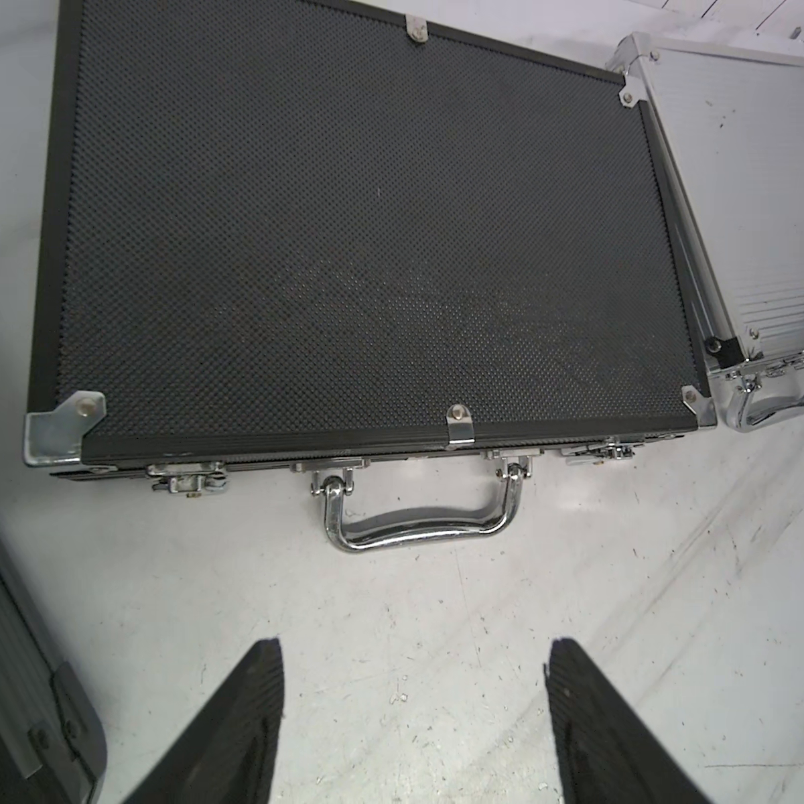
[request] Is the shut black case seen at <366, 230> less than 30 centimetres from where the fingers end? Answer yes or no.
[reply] Yes
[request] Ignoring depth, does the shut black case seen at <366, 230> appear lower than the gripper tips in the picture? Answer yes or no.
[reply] No
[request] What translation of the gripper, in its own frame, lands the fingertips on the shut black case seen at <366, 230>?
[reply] 1.1 centimetres left, 6.3 centimetres up, 13.9 centimetres forward
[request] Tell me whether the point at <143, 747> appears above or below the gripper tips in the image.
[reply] Below
